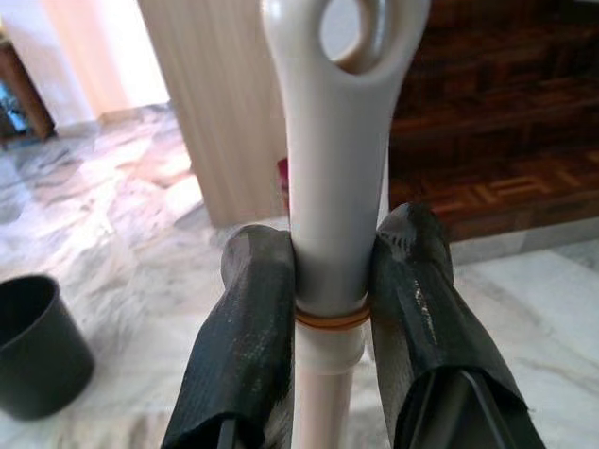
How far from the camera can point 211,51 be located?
1193 millimetres

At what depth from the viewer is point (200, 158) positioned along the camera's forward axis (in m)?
1.393

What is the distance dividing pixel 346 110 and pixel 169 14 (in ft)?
4.198

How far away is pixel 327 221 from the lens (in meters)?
0.081

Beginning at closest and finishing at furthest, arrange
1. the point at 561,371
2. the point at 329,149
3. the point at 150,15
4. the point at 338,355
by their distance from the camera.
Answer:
the point at 329,149
the point at 338,355
the point at 561,371
the point at 150,15

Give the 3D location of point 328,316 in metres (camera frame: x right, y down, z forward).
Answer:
(0.007, 0.022, 0.093)

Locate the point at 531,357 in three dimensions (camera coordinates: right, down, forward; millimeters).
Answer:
(552, 317, 910)

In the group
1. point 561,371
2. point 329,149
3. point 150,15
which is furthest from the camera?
point 150,15

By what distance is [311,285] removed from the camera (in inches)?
3.53

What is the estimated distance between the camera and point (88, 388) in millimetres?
1022

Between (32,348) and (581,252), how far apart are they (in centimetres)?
149.3

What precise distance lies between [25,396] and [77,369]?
11.3 cm

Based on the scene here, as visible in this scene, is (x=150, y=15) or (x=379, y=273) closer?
(x=379, y=273)

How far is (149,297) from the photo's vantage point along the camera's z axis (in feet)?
4.206

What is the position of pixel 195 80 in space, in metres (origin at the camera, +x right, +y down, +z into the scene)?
(-0.336, -0.463, 1.239)

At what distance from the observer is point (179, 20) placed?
113.8cm

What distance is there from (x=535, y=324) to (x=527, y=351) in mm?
86

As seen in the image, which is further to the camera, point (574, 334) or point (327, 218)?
point (574, 334)

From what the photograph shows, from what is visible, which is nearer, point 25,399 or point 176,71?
point 25,399

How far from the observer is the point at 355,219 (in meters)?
0.083

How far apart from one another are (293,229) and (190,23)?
1257mm

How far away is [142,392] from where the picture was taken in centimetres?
98.7
